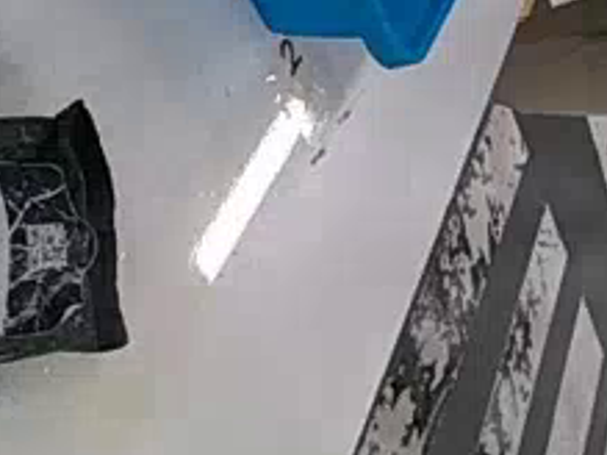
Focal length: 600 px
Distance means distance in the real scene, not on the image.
[INFO] d(the spot at pixel (23, 109), the spot at pixel (29, 395)): 104 mm
[INFO] depth reading for the spot at pixel (289, 51): 329 mm
[INFO] real distance the spot at pixel (87, 95) to the spot at pixel (289, 51): 136 mm
[INFO] d(the spot at pixel (253, 262), the spot at pixel (98, 287)): 122 mm
[INFO] the spot at pixel (87, 95) observed depth: 225 mm
[INFO] the spot at pixel (1, 65) distance to camera: 197 mm
